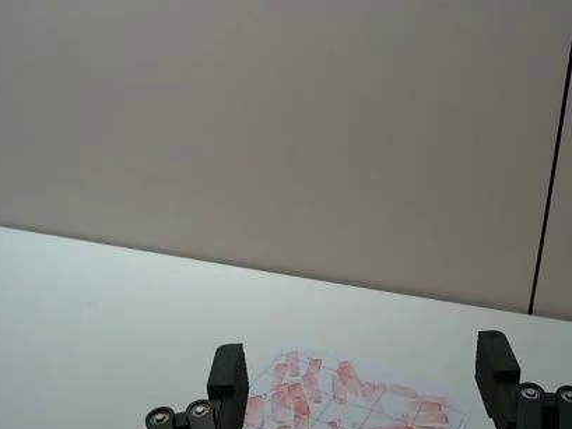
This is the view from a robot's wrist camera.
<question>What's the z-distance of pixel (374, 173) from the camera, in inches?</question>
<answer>25.1</answer>
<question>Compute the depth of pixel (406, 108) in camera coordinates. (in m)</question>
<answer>0.593</answer>
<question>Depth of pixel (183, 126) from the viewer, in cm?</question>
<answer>71.9</answer>
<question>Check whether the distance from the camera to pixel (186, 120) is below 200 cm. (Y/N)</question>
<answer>Y</answer>
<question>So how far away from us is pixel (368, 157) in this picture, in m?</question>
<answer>0.633</answer>
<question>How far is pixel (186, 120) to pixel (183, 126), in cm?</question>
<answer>0.9</answer>
